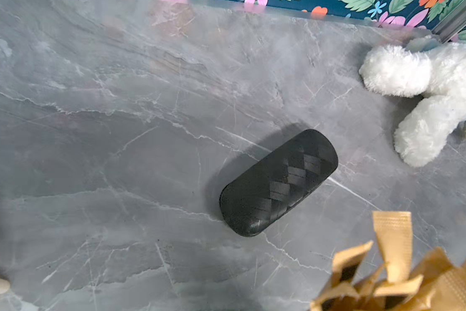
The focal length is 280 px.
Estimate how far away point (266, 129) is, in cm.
35.6
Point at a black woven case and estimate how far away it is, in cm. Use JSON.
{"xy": [288, 173], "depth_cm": 30.0}
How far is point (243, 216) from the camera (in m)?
0.27
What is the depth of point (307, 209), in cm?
34.1
